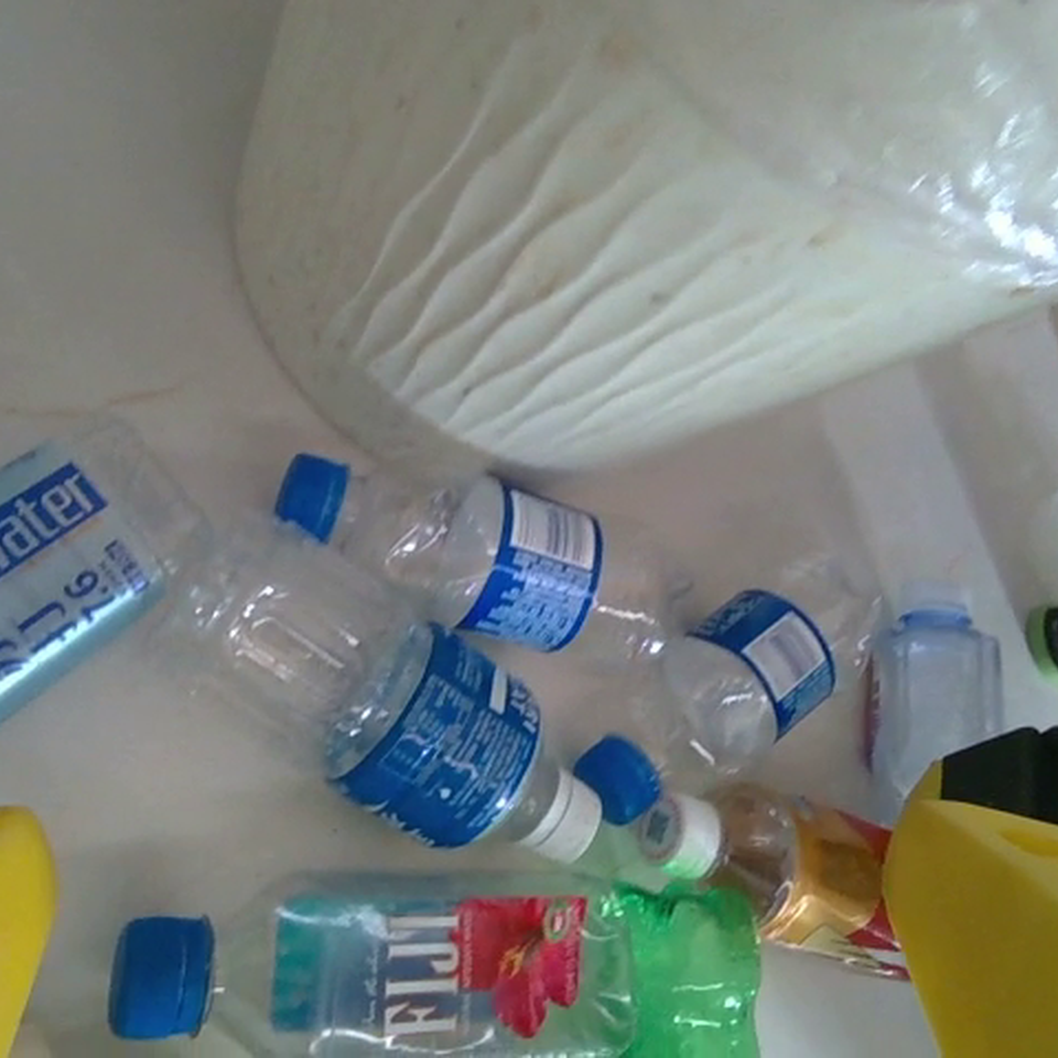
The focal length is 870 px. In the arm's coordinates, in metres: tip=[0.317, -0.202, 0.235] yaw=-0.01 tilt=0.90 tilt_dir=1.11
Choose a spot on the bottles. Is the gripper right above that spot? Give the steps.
Bottles: pixel (433, 730)
Spot straight below the gripper: (143, 838)
Error right in the picture ≈ 0.071 m
Error up in the picture ≈ 0.030 m
Picture right, in the arm's axes = (cos(yaw), sin(yaw)) = (cos(-0.01), sin(-0.01)) = (1.000, -0.010)
Picture up, in the arm's axes = (-sin(yaw), cos(yaw)) = (0.010, 1.000)
Move = error right × picture right + error up × picture up = 0.071 × (1.000, -0.010) + 0.030 × (0.010, 1.000) = (0.071, 0.029) m
New position = tip + move = (0.317, -0.202) + (0.071, 0.029) = (0.388, -0.173) m
Distance to move = √(0.071² + 0.029²) = 0.077 m
Lined up (within 0.02 m)? 0.077 ≥ 0.02, so no
